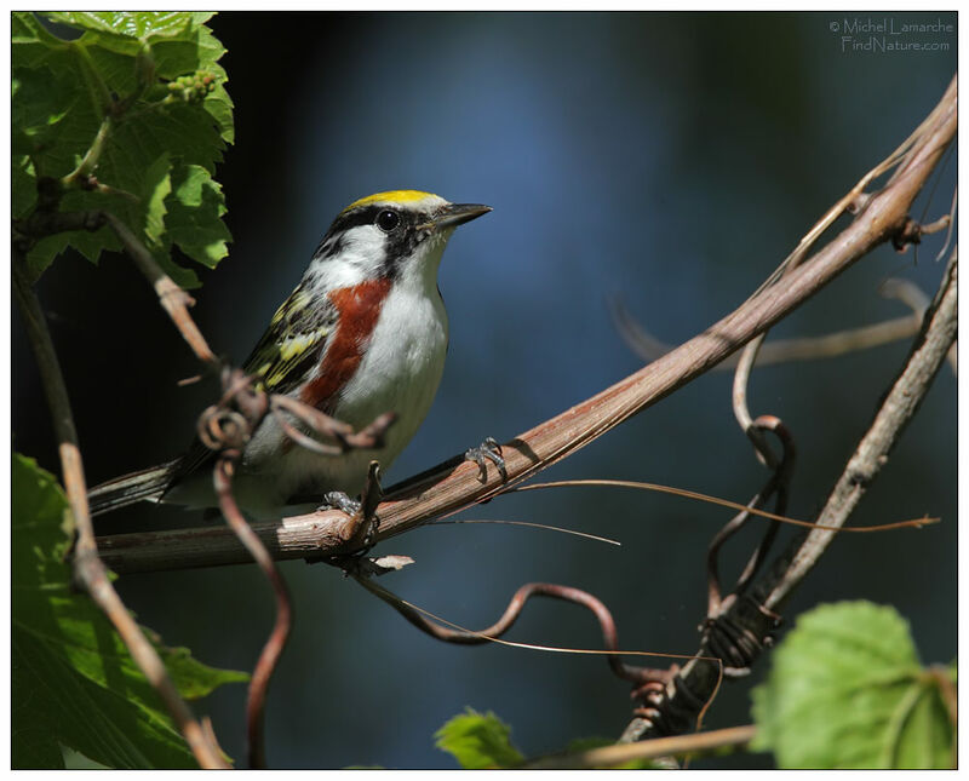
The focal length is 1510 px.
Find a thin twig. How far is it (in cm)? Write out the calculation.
Pixel: (86, 532)
Edge pixels: (13, 259), (202, 764)
Size in pixels = sqrt((202 - 13)**2 + (764 - 259)**2) = 539 px
Real size ~ 12.5 cm
Depth = focal length * real size / size in pixels = 1510 * 12.5 / 539 = 35.0 cm
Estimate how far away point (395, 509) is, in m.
0.426
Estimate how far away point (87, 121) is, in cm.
41.4
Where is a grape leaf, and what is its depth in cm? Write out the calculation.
Pixel: (81, 655)
Edge pixels: (13, 457), (132, 767)
Size in pixels = sqrt((132 - 13)**2 + (767 - 457)**2) = 332 px
Real size ~ 8.3 cm
Depth = focal length * real size / size in pixels = 1510 * 8.3 / 332 = 37.8 cm
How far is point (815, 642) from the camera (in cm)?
33.6
